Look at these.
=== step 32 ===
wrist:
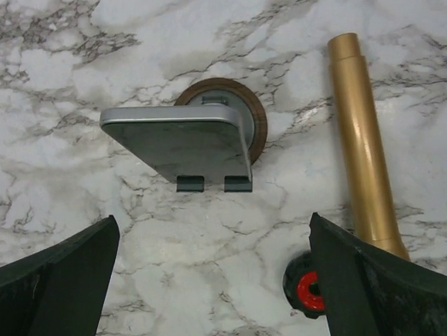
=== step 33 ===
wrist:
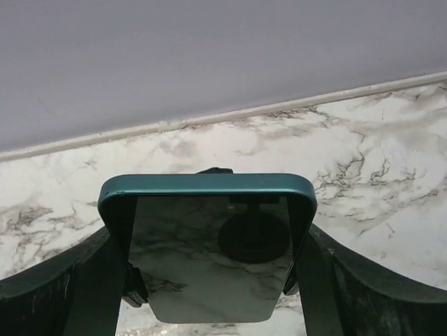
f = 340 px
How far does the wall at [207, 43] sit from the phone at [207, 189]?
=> 24.2 centimetres.
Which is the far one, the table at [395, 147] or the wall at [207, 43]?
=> The table.
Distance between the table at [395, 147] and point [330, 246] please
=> 31.5 centimetres.
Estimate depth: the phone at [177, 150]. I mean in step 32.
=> 20.6 centimetres.
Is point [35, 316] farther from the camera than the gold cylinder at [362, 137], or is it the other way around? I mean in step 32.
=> The gold cylinder at [362, 137].
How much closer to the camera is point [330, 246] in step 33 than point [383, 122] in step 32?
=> 19.6 centimetres.
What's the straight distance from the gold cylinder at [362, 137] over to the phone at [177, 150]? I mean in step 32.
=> 15.9 centimetres.
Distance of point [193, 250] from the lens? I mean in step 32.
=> 33.3 centimetres.
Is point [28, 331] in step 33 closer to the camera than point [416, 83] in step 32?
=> Yes.
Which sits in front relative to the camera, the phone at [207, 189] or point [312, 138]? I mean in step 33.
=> The phone at [207, 189].
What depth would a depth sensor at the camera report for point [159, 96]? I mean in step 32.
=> 32.7 centimetres.
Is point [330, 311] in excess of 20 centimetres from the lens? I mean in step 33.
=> No.
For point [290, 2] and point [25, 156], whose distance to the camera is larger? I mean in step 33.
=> Point [25, 156].
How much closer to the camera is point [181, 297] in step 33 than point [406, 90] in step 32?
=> 13.5 centimetres.
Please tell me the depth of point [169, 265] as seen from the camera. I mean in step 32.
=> 33.7 centimetres.
